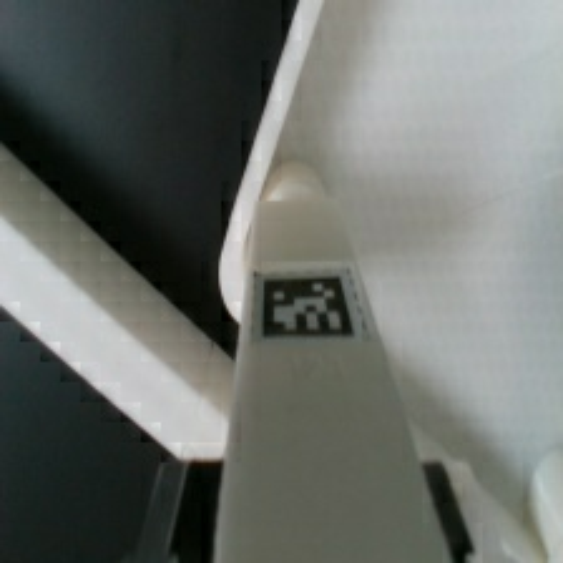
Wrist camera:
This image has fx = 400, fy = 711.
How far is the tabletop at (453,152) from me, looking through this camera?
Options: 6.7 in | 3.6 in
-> 6.7 in
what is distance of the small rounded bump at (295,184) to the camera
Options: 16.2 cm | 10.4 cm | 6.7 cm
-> 16.2 cm
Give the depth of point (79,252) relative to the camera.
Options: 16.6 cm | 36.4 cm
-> 16.6 cm
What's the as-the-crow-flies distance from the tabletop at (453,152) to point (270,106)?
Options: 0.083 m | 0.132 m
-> 0.083 m
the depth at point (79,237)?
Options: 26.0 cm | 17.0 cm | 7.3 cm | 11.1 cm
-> 17.0 cm
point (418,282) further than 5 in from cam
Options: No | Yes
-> Yes
